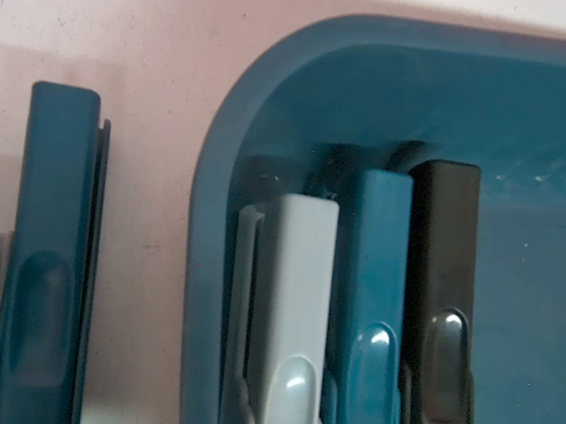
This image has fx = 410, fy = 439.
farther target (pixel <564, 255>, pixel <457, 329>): Pixel <564, 255>
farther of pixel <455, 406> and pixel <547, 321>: Pixel <547, 321>
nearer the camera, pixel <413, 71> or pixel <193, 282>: Pixel <193, 282>
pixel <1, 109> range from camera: 13 cm
